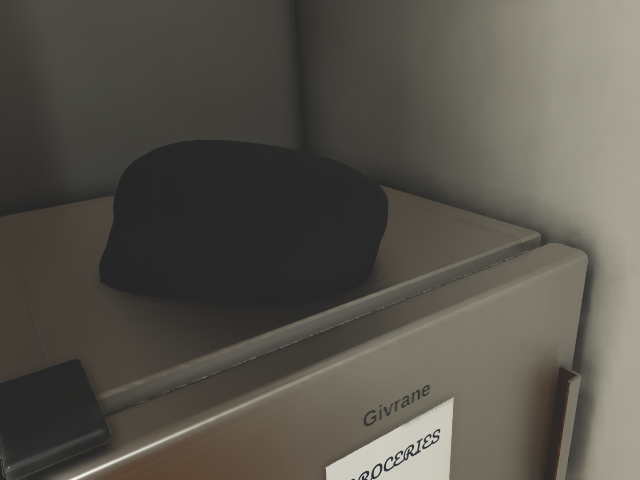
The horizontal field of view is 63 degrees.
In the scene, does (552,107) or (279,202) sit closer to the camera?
(279,202)

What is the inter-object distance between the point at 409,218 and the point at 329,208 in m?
0.202

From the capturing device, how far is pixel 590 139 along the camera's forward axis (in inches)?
22.65

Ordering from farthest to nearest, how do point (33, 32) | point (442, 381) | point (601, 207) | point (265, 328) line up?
point (33, 32) → point (601, 207) → point (442, 381) → point (265, 328)

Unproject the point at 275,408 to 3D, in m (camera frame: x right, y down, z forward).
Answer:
(-0.033, 0.124, 0.387)

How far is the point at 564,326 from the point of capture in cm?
59.8

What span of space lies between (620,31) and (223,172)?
1.394 feet

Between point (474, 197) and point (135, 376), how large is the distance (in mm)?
517

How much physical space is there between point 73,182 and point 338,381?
0.647 meters

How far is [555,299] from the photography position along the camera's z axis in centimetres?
57.0

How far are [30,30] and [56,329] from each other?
20.83 inches

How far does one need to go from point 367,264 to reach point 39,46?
2.022ft

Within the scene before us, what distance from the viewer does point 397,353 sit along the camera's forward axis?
17.59 inches

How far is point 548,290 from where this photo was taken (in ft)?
1.825

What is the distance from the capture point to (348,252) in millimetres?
522

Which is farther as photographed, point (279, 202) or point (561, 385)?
point (561, 385)

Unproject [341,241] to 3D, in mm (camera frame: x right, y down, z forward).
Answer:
(22, 2, 524)

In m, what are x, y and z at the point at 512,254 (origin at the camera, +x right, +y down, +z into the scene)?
(0.225, 0.017, 0.613)

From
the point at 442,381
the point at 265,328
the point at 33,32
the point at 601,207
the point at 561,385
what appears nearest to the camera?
the point at 265,328

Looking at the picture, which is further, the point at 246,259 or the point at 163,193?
the point at 163,193

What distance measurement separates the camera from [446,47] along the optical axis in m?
0.712

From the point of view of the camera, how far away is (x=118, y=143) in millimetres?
884

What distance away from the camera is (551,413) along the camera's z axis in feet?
2.100
